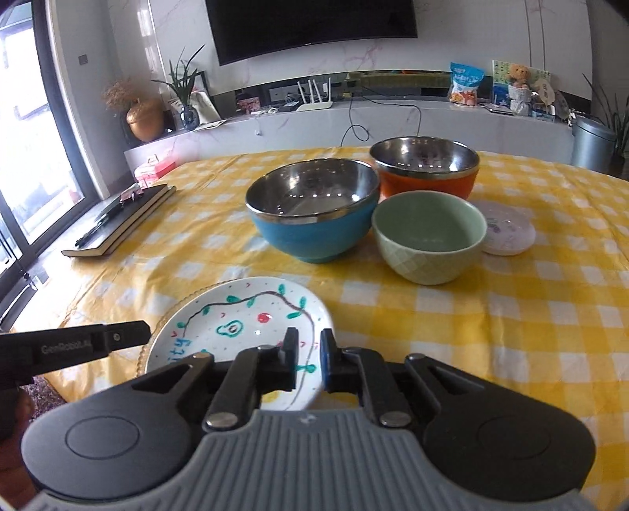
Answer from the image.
**Question:** closer to camera: the spot at column 226, row 257 or the spot at column 210, row 430?
**Answer:** Going with the spot at column 210, row 430.

**Question:** please estimate depth for the spot at column 129, row 43
**Answer:** About 58.5 in.

**Question:** Tell me the distance from the viewpoint to the spot at column 504, row 120.
**Answer:** Roughly 43.1 in from the viewpoint.

